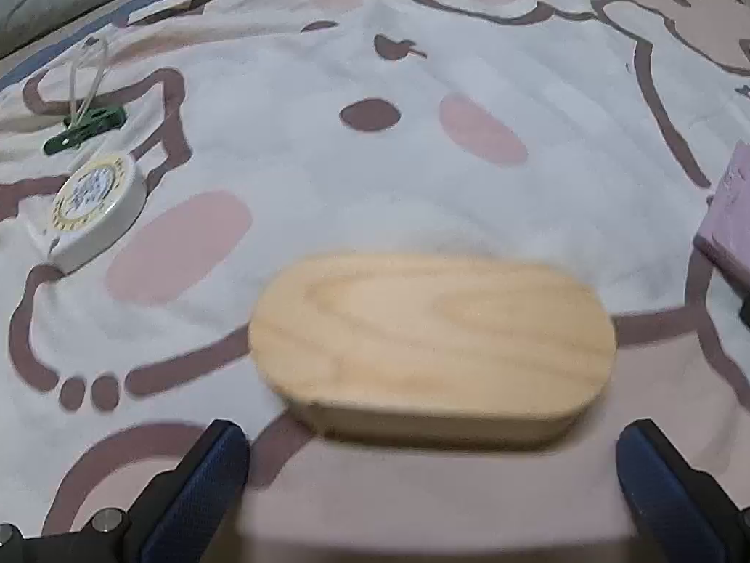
Q: If I exchange the positions of the wooden block near x=378, y=346 and the green clip, which way does the green clip travel in this photo, left or right?
A: right
Q: Would it be a mistake to say the green clip is farther from the camera than the wooden block near x=378, y=346?
A: no
Q: If a pointer landed on the wooden block near x=378, y=346 when it was meant for the green clip, which direction would correct it, right or left?
A: left
Q: Trimming the image upward from its lower edge, which of the green clip or the wooden block near x=378, y=346 is the first to be trimmed off?
A: the wooden block
